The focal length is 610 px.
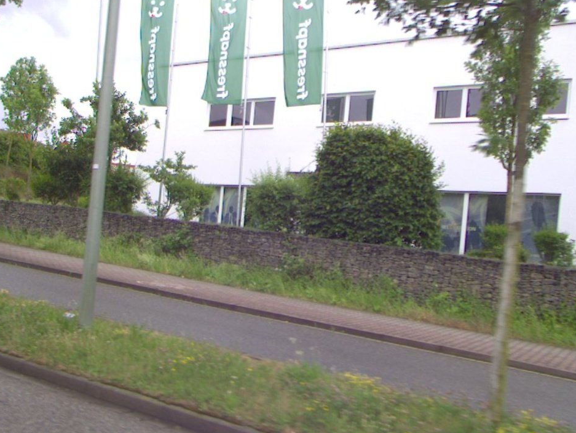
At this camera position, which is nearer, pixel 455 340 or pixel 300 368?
pixel 300 368

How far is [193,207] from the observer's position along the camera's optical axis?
1944cm

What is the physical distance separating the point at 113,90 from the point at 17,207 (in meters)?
16.7

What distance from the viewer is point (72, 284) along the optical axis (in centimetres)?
1253

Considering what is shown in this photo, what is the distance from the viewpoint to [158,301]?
11.6 meters

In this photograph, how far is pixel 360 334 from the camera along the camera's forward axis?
1021 centimetres

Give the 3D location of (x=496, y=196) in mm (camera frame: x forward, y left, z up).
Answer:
(23100, -7800, 694)

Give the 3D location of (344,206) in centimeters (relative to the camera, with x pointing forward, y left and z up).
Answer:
(1631, -151, 24)

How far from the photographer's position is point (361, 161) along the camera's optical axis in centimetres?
1600

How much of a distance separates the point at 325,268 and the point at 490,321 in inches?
176

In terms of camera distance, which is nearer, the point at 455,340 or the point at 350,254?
the point at 455,340

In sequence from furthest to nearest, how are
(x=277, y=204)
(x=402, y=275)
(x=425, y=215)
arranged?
(x=277, y=204), (x=425, y=215), (x=402, y=275)

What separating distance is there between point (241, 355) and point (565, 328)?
7897mm

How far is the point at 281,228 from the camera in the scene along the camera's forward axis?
53.6 feet

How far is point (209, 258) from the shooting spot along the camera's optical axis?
1741 cm

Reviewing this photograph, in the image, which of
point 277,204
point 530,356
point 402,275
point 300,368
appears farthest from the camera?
point 277,204

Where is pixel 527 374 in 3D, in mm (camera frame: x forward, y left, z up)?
(8645, -3428, -2165)

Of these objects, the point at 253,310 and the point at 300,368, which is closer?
the point at 300,368

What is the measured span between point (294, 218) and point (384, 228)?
3509 millimetres

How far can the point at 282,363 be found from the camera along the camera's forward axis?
666 centimetres

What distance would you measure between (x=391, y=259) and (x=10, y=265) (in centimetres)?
930

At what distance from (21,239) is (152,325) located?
13.8 metres

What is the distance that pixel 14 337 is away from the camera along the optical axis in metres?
7.01
